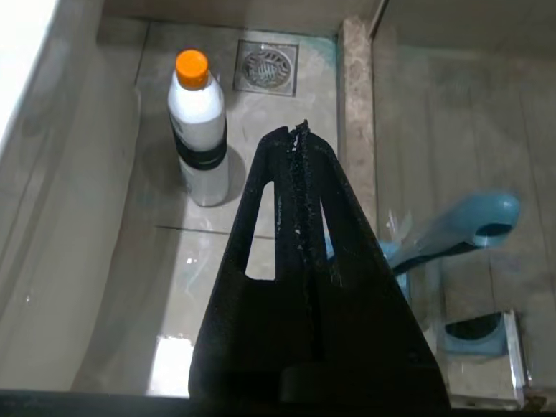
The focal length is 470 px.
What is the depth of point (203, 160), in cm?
52.6
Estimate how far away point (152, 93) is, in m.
0.74
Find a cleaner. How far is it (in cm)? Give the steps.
Position in the image: (196, 92)
Opposite edges: (172, 131), (226, 124)
Apparent size = √((226 − 172)² + (131 − 124)²) = 54 px
Actual size ≈ 5.7 cm
Depth = focal length × actual size ÷ apparent size = 470 × 5.7 ÷ 54 = 49.6 cm
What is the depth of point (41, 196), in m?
0.29
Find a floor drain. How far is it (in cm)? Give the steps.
Position in the image: (265, 64)
Opposite edges: (237, 65), (295, 70)
Apparent size = √((295 − 237)² + (70 − 65)²) = 58 px
Actual size ≈ 9.7 cm
Depth = focal length × actual size ÷ apparent size = 470 × 9.7 ÷ 58 = 78.6 cm
